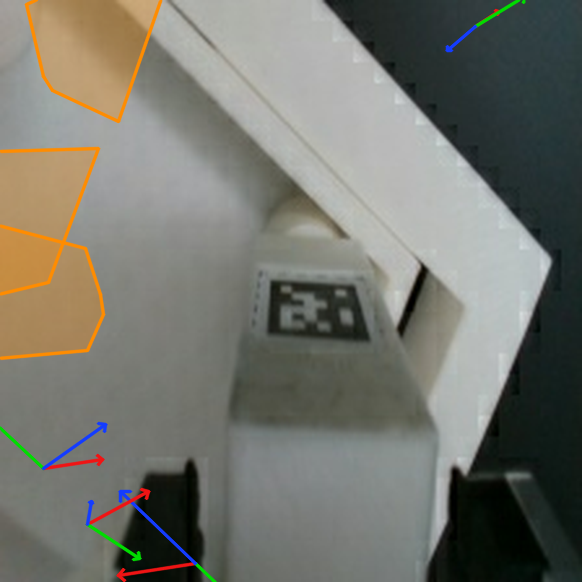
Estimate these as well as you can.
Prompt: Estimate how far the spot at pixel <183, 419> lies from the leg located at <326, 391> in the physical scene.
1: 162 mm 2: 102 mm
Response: 2

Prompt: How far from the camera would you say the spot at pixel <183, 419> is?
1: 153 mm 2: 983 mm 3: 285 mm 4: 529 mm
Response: 1

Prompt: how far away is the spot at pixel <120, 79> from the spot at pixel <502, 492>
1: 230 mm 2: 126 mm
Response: 2

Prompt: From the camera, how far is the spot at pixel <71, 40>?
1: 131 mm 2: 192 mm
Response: 1

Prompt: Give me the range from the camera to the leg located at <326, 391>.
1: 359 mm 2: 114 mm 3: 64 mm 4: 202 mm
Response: 3

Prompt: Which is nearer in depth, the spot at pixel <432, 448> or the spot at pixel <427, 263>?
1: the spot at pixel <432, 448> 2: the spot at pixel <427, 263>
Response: 1

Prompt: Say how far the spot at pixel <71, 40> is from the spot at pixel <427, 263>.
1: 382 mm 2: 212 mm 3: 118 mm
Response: 3

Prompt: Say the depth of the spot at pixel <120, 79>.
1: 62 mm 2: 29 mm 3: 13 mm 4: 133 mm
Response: 4

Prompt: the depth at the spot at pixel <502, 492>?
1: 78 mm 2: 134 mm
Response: 1

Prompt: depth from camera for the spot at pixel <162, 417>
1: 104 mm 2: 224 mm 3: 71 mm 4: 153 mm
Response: 4

